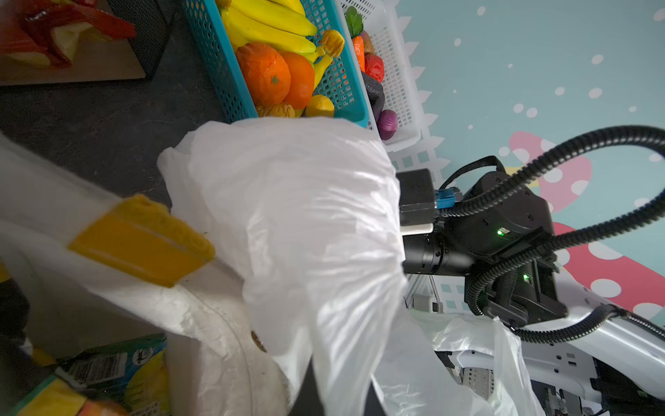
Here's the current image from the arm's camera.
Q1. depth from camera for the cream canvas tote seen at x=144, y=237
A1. I'd say 85 mm.

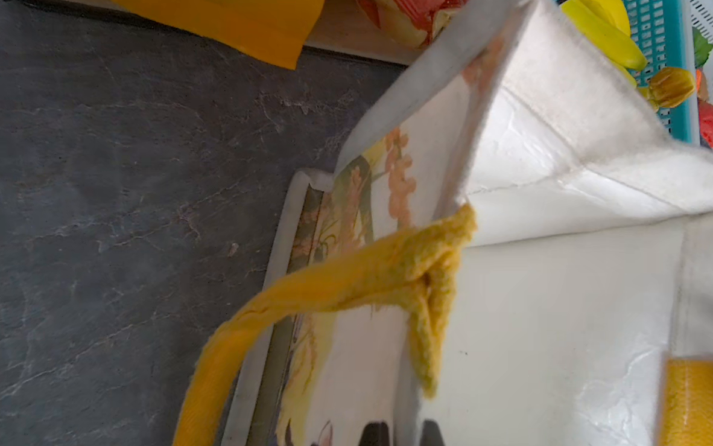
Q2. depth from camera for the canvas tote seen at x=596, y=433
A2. I'd say 184 mm.

